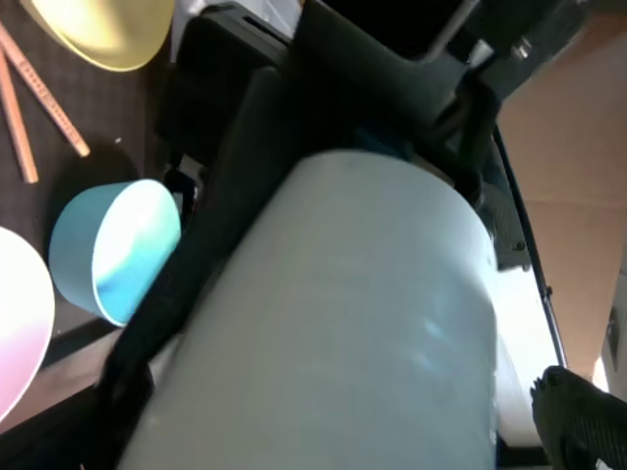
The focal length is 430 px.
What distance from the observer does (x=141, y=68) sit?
0.399 metres

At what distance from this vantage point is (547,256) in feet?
3.283

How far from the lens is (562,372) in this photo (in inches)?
3.26

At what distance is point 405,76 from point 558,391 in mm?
83

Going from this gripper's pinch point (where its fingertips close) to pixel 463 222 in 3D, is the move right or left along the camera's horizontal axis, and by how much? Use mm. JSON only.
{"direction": "right", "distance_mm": 28}

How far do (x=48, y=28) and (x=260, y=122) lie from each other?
0.264 meters

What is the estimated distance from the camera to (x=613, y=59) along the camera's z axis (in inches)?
36.52

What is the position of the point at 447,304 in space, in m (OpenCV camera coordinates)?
(0.026, 0.014, 0.080)

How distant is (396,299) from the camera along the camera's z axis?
0.076 meters

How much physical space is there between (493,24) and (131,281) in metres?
0.376

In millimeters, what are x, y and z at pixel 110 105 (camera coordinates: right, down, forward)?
(-168, -108, 366)

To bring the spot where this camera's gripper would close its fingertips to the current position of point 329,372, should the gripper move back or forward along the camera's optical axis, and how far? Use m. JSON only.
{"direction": "back", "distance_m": 0.030}

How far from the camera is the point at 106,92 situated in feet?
1.177

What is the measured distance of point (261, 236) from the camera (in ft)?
0.283

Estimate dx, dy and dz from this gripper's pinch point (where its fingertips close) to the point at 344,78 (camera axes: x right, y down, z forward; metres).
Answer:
(0.002, -0.078, 0.023)

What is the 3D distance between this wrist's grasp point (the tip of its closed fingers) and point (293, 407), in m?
0.037

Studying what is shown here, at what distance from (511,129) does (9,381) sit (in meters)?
1.040

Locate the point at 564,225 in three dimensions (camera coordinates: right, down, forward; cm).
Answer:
(61.5, -2.4, 98.8)

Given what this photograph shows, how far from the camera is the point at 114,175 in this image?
38.3 centimetres

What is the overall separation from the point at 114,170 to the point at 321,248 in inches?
13.91

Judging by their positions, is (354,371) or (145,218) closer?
(354,371)

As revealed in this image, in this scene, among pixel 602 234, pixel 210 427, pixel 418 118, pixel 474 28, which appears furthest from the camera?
pixel 602 234

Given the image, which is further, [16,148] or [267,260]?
[16,148]

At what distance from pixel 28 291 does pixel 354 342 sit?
0.261 m

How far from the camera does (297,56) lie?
119 mm

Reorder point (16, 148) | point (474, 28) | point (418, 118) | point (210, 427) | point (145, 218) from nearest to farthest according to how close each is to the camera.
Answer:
point (210, 427) < point (474, 28) < point (418, 118) < point (16, 148) < point (145, 218)
